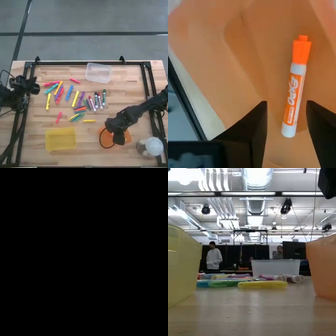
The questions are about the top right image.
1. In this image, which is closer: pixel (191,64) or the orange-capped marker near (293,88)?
The orange-capped marker near (293,88).
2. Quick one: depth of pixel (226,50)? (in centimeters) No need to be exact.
20cm.
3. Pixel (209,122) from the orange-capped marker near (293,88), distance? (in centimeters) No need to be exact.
16cm.
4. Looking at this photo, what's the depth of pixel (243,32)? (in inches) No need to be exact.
7in.
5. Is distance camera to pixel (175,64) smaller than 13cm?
No.
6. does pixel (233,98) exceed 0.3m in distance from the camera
No.
